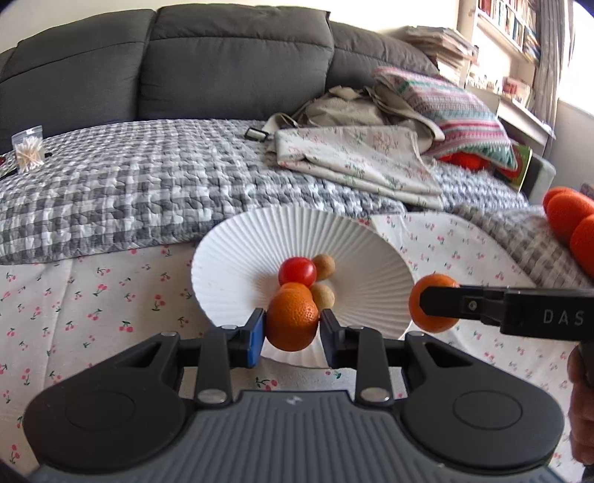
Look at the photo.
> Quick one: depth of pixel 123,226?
28.6 centimeters
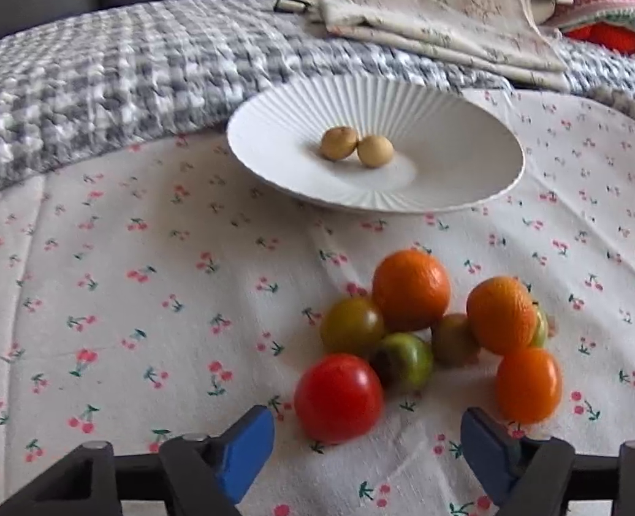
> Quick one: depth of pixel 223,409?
19.8 centimeters
